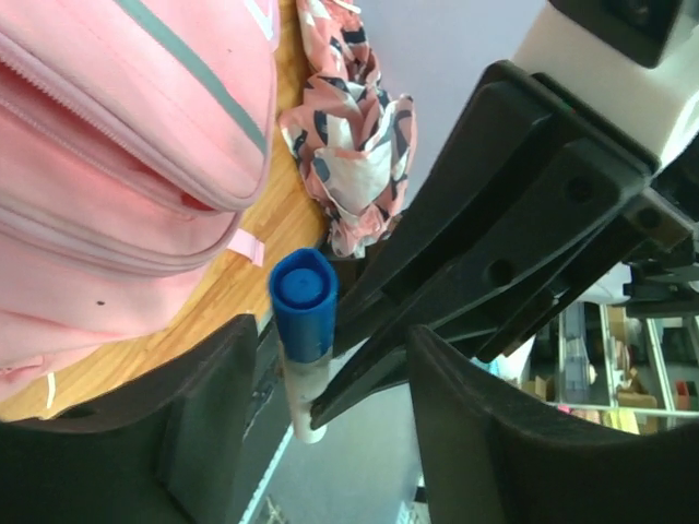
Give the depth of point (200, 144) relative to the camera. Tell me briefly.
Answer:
0.198 m, roughly.
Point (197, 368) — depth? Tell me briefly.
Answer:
0.095 m, roughly.
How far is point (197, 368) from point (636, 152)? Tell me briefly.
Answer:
Roughly 0.132 m in a straight line.
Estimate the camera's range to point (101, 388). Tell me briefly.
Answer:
Around 0.319 m.
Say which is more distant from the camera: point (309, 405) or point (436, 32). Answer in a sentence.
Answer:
Point (436, 32) is deeper.
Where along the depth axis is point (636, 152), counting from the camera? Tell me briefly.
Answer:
Roughly 0.137 m from the viewpoint.
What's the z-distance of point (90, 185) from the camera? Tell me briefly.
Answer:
Depth: 0.179 m.
